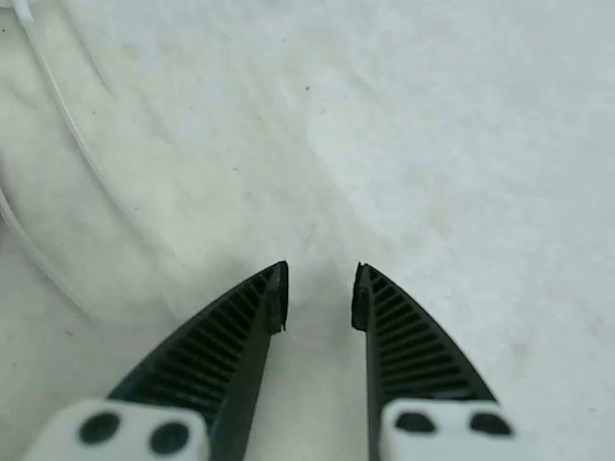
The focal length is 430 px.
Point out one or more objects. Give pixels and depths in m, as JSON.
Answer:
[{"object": "table", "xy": [433, 145], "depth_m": 0.149}]

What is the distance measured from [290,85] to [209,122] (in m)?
0.03

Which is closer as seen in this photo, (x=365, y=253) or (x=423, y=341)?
(x=423, y=341)

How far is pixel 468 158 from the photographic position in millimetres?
148

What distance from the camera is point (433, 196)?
147 millimetres

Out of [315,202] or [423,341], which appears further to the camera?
[315,202]

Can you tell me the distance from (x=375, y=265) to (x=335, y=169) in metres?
0.04

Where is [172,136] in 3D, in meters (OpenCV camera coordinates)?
(-0.051, -0.033, 0.154)

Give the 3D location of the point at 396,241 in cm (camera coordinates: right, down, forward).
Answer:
(2.7, 0.4, 14.6)

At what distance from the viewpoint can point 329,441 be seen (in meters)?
0.14

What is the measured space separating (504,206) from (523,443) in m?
0.09

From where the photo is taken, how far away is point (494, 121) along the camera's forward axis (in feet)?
0.49

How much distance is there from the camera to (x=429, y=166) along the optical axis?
5.84 inches

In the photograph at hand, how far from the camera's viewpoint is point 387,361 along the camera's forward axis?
95 millimetres

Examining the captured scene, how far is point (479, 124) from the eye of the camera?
0.15 meters

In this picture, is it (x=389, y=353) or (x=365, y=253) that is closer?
(x=389, y=353)

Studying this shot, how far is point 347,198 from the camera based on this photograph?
5.85 inches

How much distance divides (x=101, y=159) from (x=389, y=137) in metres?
0.10
